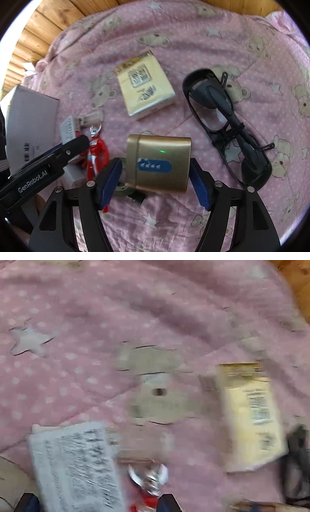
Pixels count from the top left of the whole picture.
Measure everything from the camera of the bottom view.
**Question:** How far apart, point to point, are the point at (87, 326) and the white box at (83, 498)? Measure in centimeters.
**Answer:** around 10.8 centimetres

**Question:** What depth does the camera see the point at (263, 310) at? Measure in centimeters.
**Answer:** around 25.1 centimetres

**Question:** Need depth of the white box at (83, 498) from the camera. Measure in centimeters.
**Answer:** around 9.9 centimetres

**Question:** Which is the more distant of the point at (49, 459) and the point at (73, 305)?
**Answer:** the point at (73, 305)

**Question:** If I'm looking through this camera, how far away is the point at (199, 422)? Measure in centimeters.
**Answer:** around 17.0 centimetres

**Question:** Which sits further from the lens, the point at (123, 270) or the point at (87, 326)?
**Answer:** the point at (123, 270)

**Question:** distance camera the point at (102, 296)
Measure in centimeters.
**Answer:** around 16.6 centimetres

